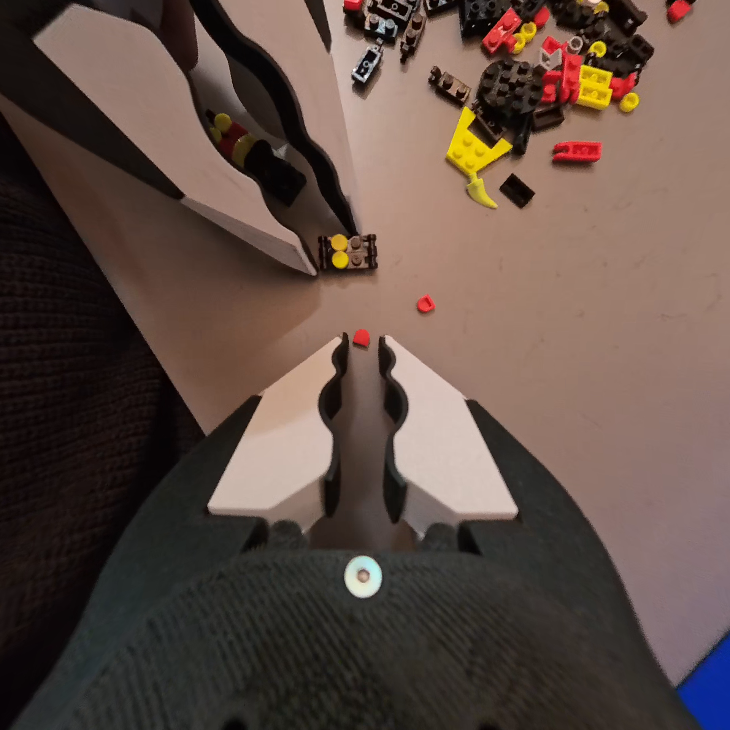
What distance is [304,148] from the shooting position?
120 mm

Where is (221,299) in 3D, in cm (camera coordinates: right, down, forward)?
(-7.4, -3.4, 15.8)

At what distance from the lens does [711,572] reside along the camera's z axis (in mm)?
168

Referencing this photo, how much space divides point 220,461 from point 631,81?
247mm

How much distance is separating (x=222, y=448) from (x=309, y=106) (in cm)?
11.7

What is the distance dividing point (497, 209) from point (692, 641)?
0.851ft

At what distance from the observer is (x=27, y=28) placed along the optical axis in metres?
0.069

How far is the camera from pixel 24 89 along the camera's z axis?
0.073 metres

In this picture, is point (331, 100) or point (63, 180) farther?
point (63, 180)

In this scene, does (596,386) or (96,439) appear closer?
(96,439)

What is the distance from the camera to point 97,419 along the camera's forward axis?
0.430 ft

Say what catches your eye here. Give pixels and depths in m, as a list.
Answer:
- small red tile [361, 338]: 0.157 m

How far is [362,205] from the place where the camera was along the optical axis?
0.158 metres

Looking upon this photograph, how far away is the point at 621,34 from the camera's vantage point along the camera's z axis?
157 millimetres

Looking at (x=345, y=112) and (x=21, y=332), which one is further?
(x=345, y=112)

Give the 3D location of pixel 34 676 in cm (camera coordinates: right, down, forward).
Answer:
(-13.0, 12.3, 12.1)

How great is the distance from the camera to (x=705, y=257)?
16.3cm
